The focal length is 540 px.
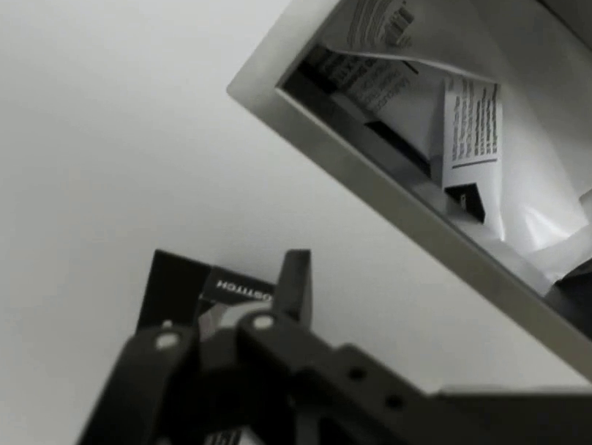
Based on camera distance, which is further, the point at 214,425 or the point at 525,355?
the point at 525,355

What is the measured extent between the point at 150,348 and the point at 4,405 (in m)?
0.287

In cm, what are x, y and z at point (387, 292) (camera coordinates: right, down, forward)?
(5.1, 3.9, 29.6)

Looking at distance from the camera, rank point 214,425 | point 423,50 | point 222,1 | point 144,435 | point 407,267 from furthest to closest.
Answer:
point 423,50, point 407,267, point 222,1, point 214,425, point 144,435

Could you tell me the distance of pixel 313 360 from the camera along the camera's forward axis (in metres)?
0.096

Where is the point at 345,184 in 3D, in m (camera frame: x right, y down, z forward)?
(0.025, -0.019, 0.261)

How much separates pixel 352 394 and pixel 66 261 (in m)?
0.247

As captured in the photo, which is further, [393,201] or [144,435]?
[393,201]

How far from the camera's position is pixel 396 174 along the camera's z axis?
11.22 inches

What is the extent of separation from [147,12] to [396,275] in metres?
0.177

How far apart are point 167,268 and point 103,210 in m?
0.043

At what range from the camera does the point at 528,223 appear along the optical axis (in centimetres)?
41.1

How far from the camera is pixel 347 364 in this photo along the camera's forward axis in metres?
0.094

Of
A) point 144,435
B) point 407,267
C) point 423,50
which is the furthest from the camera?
point 423,50

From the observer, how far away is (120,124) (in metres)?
0.262

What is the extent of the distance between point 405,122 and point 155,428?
35.7 centimetres

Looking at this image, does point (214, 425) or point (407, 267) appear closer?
point (214, 425)

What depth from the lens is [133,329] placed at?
31.2 cm

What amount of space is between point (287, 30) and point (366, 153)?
0.069 m

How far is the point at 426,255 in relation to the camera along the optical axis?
0.933 ft

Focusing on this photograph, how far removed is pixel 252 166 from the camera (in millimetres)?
266

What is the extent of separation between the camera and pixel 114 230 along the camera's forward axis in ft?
0.942

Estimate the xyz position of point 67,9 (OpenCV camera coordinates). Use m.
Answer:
(-0.098, -0.092, 0.242)
